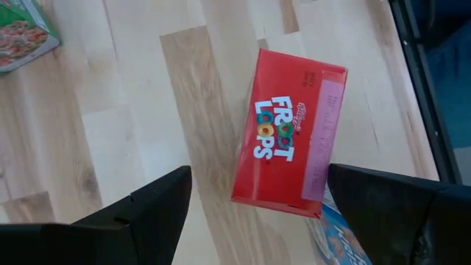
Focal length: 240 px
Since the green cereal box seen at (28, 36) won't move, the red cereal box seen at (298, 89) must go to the left in the image to meet it.
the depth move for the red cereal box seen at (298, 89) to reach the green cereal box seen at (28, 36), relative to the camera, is farther
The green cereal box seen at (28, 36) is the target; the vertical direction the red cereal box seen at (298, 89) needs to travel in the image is up.
